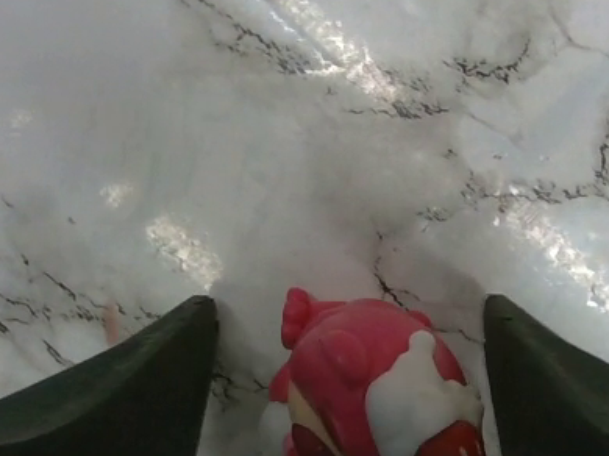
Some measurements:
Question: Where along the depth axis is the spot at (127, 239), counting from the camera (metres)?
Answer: Around 0.160 m.

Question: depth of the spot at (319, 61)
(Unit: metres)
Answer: Around 0.151 m.

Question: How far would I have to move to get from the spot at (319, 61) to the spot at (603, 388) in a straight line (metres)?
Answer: Around 0.101 m.

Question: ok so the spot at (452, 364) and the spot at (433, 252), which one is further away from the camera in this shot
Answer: The spot at (433, 252).

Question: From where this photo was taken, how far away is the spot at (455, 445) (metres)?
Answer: Around 0.110 m.

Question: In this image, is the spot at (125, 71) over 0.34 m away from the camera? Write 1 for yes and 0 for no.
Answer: 0

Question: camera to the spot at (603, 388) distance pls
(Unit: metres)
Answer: Around 0.083 m.

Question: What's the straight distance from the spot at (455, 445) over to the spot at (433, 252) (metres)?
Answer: Around 0.054 m.

